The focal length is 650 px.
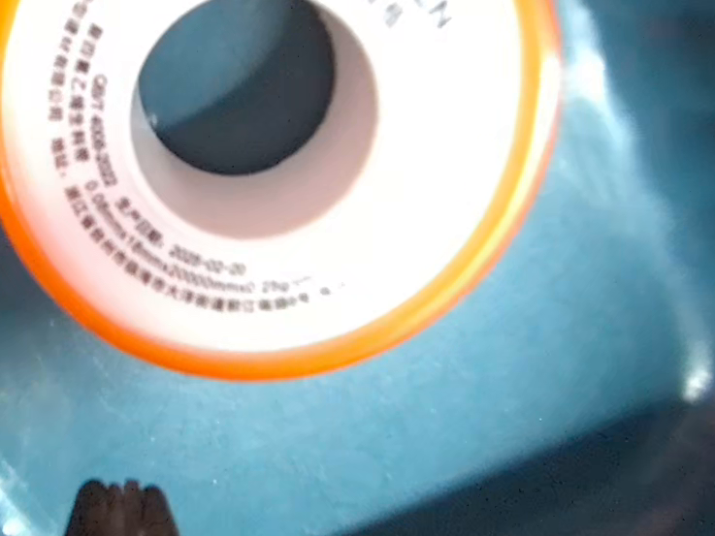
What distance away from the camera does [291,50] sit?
0.335ft

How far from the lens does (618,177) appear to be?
12.4cm

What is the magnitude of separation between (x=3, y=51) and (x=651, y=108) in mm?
94

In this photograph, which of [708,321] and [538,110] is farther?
[708,321]

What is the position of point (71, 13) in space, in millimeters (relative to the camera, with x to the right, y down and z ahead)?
(-32, -27, 67)

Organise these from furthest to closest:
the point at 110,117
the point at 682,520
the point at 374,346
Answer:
the point at 682,520 > the point at 374,346 > the point at 110,117

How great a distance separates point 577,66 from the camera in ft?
0.371

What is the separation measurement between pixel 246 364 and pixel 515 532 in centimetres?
8.3

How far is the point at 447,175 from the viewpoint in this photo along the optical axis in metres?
0.088

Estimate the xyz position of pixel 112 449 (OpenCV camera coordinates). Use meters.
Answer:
(-0.049, 0.035, 0.131)

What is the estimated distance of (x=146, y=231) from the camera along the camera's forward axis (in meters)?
0.081

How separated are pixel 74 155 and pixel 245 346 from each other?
33mm

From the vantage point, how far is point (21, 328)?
113mm

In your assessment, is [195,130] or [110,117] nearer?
[110,117]

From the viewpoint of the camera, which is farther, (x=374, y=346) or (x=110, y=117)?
(x=374, y=346)

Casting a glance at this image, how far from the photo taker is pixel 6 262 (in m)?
0.107

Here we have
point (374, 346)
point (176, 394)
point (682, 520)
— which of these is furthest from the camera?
point (682, 520)

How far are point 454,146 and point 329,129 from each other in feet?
0.069

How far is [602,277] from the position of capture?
0.439 ft

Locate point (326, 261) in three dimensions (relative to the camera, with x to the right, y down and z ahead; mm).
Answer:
(-5, -1, 89)

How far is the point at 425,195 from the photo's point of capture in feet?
0.290

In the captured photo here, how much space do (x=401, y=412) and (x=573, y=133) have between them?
0.056m

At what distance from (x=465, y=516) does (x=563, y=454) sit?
0.022 m
